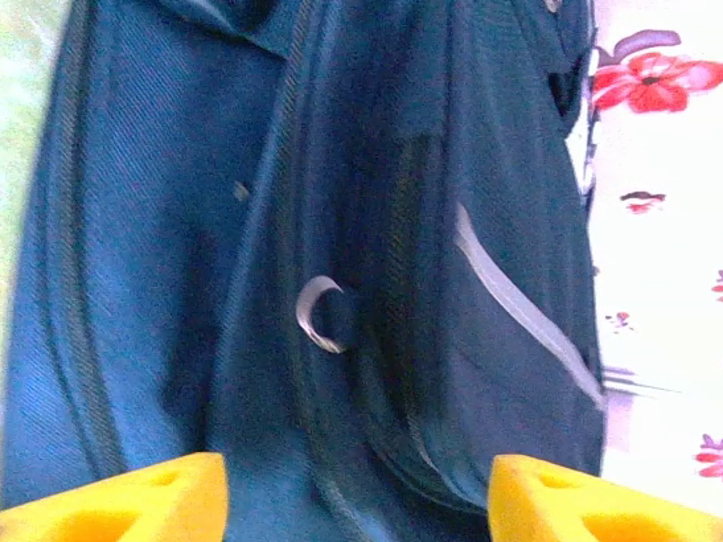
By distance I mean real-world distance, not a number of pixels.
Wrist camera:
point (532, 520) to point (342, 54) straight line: 4.3 inches
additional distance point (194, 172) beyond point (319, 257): 1.3 inches
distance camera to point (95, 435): 5.6 inches
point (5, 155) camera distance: 5.9 inches
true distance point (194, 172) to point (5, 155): 2.1 inches
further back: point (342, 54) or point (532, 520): point (342, 54)
